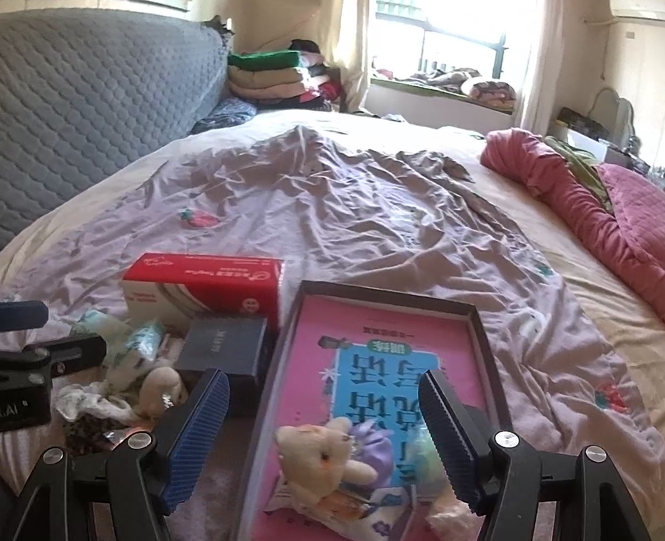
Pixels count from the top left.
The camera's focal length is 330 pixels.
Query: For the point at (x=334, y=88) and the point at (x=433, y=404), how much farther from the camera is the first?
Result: approximately 211.0 centimeters
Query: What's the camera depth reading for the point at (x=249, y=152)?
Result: approximately 75.7 centimeters
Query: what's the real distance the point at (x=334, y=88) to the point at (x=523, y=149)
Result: approximately 169.8 centimeters
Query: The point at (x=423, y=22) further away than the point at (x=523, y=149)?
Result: yes
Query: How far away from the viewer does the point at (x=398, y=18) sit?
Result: approximately 272.1 centimeters
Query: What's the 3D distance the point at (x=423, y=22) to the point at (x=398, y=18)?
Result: approximately 27.3 centimeters
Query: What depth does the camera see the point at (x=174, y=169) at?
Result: approximately 69.1 centimeters
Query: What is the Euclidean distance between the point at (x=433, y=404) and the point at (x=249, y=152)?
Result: approximately 77.7 centimeters
